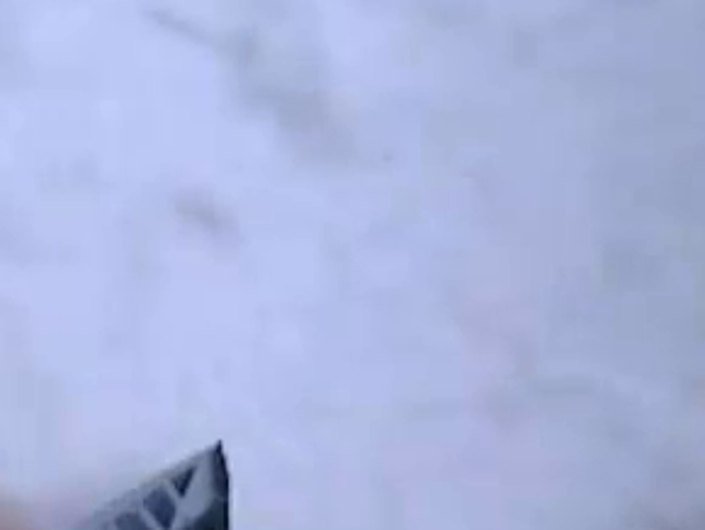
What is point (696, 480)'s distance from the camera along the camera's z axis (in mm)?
137

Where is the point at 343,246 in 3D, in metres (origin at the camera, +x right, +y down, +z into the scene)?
(-0.001, -0.002, 0.140)

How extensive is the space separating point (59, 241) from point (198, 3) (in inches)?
1.41

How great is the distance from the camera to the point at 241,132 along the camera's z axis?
0.141 meters

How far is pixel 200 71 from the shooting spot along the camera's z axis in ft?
0.463

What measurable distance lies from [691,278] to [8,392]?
0.290 ft

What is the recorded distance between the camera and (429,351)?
13.9 centimetres

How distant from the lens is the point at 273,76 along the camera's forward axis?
0.461ft

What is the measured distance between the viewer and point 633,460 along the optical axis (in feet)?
0.451

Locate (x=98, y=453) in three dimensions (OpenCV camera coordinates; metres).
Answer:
(-0.033, 0.025, 0.141)

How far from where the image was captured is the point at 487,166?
0.139 meters

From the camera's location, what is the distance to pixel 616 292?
13.8 centimetres

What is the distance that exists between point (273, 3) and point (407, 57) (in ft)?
0.060

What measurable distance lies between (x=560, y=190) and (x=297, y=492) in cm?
5.0

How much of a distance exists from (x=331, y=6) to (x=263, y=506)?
0.212ft

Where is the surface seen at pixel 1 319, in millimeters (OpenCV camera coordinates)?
(-46, 7, 142)

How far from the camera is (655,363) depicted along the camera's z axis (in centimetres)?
13.8

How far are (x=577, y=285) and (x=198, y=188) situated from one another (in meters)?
0.050
